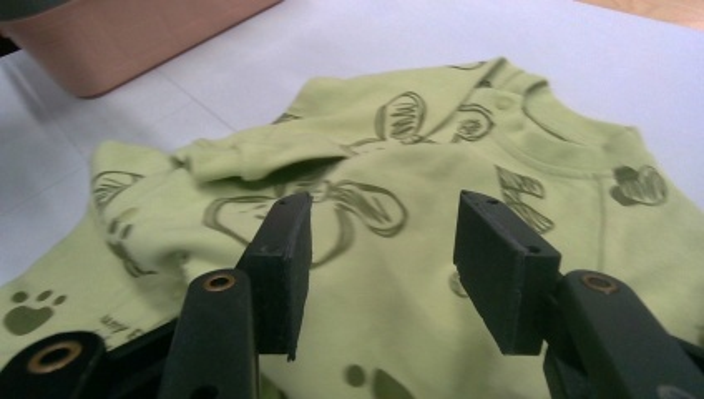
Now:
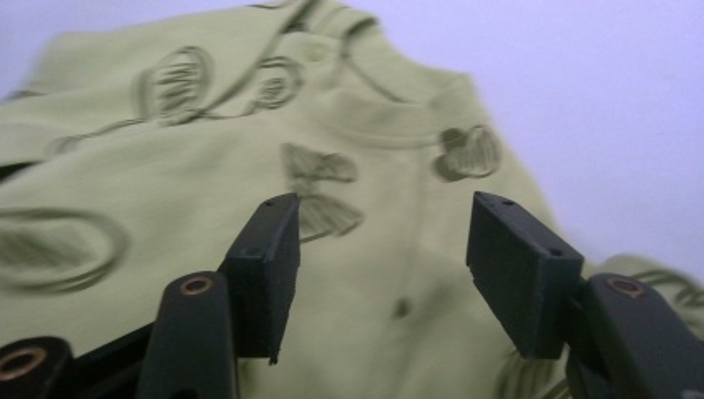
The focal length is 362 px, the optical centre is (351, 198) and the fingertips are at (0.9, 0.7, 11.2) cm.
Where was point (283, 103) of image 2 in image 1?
[479, 138]
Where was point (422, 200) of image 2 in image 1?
[603, 216]
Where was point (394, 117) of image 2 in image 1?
[573, 154]
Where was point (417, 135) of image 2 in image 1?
[593, 169]
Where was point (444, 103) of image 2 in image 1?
[615, 147]
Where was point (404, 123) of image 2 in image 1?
[582, 160]
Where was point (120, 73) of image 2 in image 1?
[360, 107]
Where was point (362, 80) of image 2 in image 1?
[539, 126]
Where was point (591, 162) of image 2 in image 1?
out of view
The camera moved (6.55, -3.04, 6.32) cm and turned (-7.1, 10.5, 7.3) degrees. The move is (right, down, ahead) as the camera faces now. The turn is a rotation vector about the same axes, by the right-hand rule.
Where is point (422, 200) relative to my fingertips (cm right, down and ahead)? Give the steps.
Match in image 1: (603, 216)
Lens distortion: small
Without the rotation = (603, 216) rotated by (7.1, -10.5, -7.3) degrees = (514, 146)
Shift in x = 514 - 422 = 92 px
Pixels from centre = 514 - 351 = 163 px
Depth = (focal length · move right - pixels from centre · move ahead) / shift = (362 · 6.55 - 163 · 6.32) / 92 = (2371.1 - 1030.16) / 92 = 1340.94 / 92 = 14.6 cm
Right of the camera = (x - centre x) · depth / focal length = (422 - 351) · 14.6 / 362 = 2.9 cm
Down from the camera = (y - centre y) · depth / focal length = (200 - 198) · 14.6 / 362 = 0.1 cm
From the fingertips = (right, down, depth) - fingertips = (2.9, 0.1, 14.6) - (0.9, 0.7, 11.2) = (2.0, -0.6, 3.4) cm
Between the fingers? no
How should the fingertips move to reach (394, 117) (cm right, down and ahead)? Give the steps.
Match in image 1: (573, 154)
Lens distortion: small
Without the rotation = (573, 154) rotated by (7.1, -10.5, -7.3) degrees = (485, 91)
Shift in x = 485 - 394 = 91 px
Pixels from centre = 485 - 351 = 134 px
Depth = (focal length · move right - pixels from centre · move ahead) / shift = (362 · 6.55 - 134 · 6.32) / 91 = (2371.1 - 846.88) / 91 = 1524.22 / 91 = 16.7 cm
Right of the camera = (x - centre x) · depth / focal length = (394 - 351) · 16.7 / 362 = 2.0 cm
Down from the camera = (y - centre y) · depth / focal length = (117 - 198) · 16.7 / 362 = -3.7 cm
From the fingertips = (right, down, depth) - fingertips = (2.0, -3.7, 16.7) - (0.9, 0.7, 11.2) = (1.1, -4.4, 5.5) cm
Between the fingers? no
